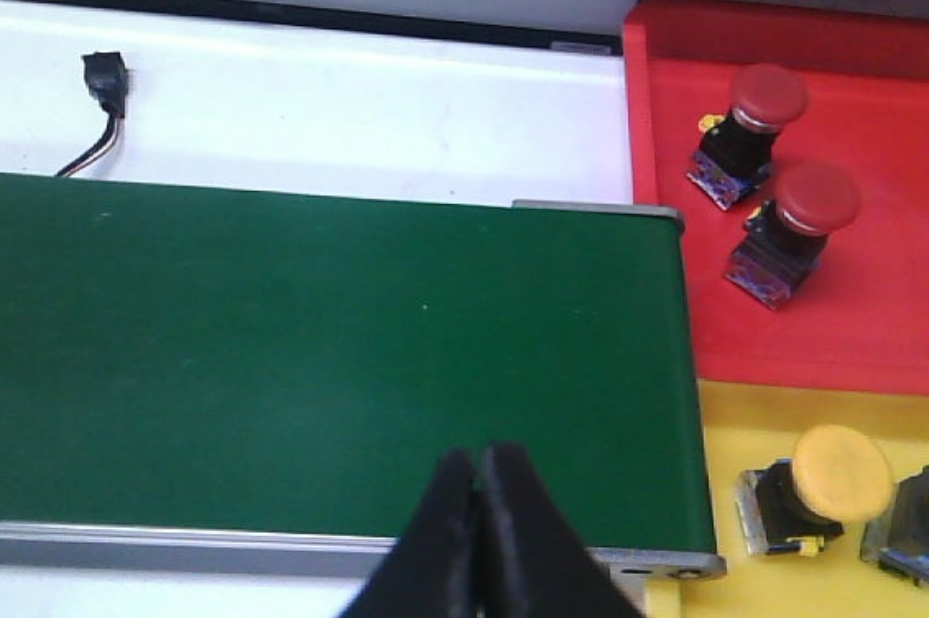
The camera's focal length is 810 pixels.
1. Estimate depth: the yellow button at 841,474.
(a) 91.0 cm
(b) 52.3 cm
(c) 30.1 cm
c
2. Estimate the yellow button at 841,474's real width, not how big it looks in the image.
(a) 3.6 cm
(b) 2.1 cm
a
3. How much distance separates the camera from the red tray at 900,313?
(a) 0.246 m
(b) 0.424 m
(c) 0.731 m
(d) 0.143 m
b
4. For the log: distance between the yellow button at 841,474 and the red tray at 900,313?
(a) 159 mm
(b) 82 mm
a
